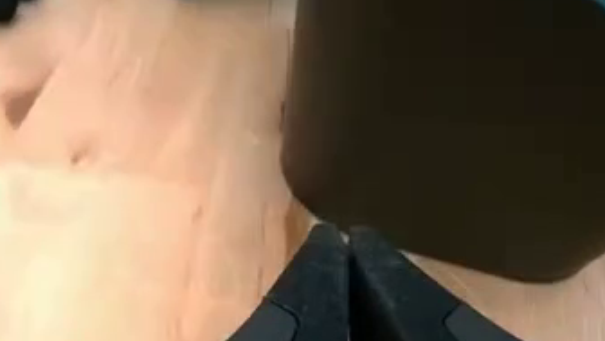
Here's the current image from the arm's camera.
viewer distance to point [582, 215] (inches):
8
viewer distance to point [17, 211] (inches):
9
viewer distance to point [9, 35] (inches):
12
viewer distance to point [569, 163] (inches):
8
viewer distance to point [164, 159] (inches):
10
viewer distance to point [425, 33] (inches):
7
